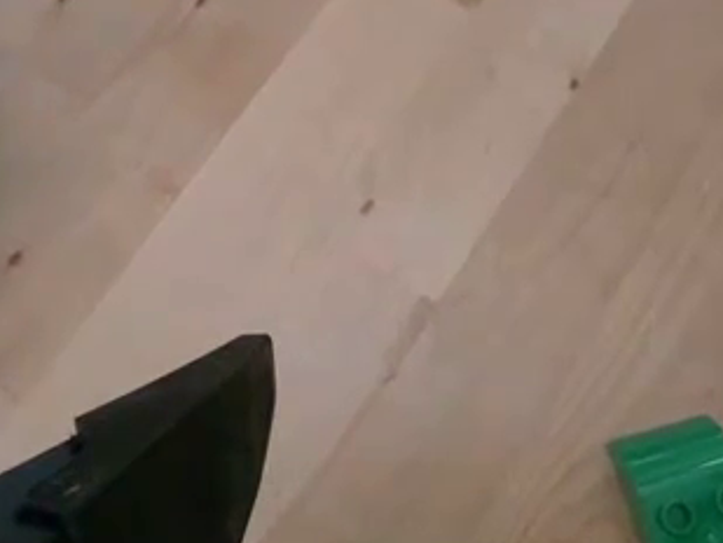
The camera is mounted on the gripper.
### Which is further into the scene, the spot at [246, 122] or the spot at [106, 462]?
The spot at [246, 122].

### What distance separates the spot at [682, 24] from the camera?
~26.3 centimetres.

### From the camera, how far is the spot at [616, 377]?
~23.5 centimetres.

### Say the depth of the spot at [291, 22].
~27.8 centimetres.

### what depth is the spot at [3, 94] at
~28.1 centimetres.

